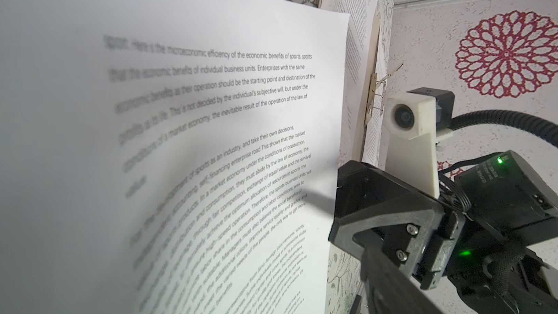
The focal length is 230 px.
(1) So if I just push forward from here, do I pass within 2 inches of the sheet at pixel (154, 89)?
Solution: no
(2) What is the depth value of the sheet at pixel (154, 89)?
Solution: about 3.3 inches
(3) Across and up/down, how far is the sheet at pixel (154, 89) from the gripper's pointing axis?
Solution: 1.7 inches left and 2.5 inches up
